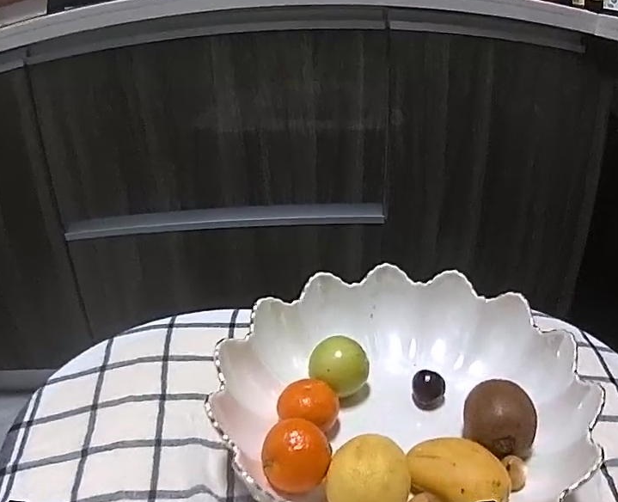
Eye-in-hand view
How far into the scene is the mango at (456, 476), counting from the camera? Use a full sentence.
The z-distance from the camera to the mango at (456, 476) is 12.2 inches.

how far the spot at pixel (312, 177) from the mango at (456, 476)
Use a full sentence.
The straight-line distance between the spot at pixel (312, 177) and the mango at (456, 476) is 26.3 inches.

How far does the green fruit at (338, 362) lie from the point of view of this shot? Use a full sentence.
In camera coordinates, the green fruit at (338, 362) has a depth of 15.8 inches.

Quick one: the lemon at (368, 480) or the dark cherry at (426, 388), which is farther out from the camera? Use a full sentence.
In terms of distance to the camera, between the dark cherry at (426, 388) and the lemon at (368, 480) the larger belongs to the dark cherry.

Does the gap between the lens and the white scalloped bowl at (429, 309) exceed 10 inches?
yep

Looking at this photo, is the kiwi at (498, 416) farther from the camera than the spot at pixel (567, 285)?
nope

